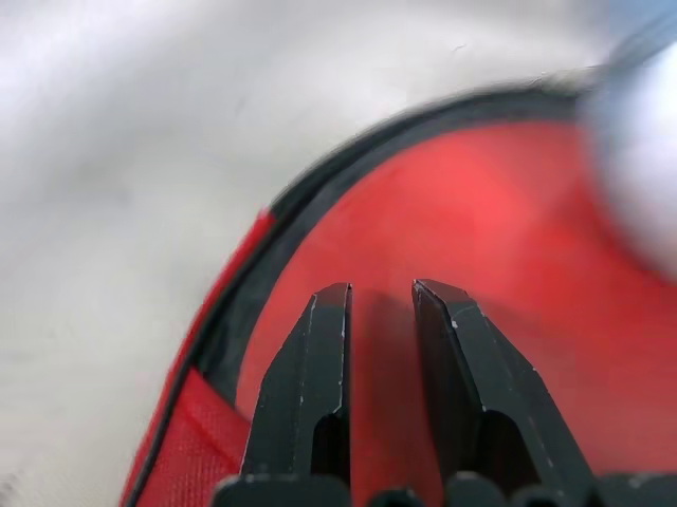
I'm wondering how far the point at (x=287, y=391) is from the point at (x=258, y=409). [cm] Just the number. 0.5
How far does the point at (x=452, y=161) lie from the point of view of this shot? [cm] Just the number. 12.8
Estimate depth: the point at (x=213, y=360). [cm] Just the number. 10.3
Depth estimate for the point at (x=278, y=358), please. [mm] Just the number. 72
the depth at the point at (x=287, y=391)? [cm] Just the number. 6.5
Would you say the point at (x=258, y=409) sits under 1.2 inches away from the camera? Nope.
